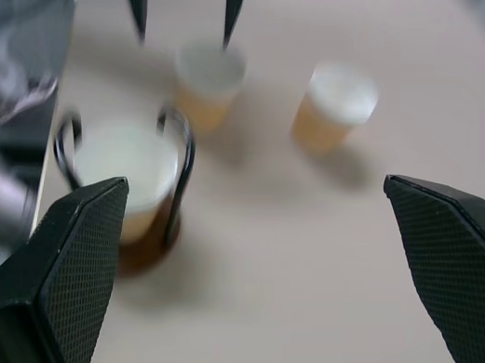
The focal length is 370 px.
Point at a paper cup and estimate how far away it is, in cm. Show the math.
Location: (332, 108)
Edges: (305, 97), (360, 124)
Size in pixels = √((360 - 305)² + (124 - 97)²) = 61 px
Real size ≈ 6.2 cm
Depth = focal length · real size / size in pixels = 370 · 6.2 / 61 = 37.6 cm
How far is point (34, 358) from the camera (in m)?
0.06
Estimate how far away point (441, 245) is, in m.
0.08
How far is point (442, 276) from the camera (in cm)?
7.8
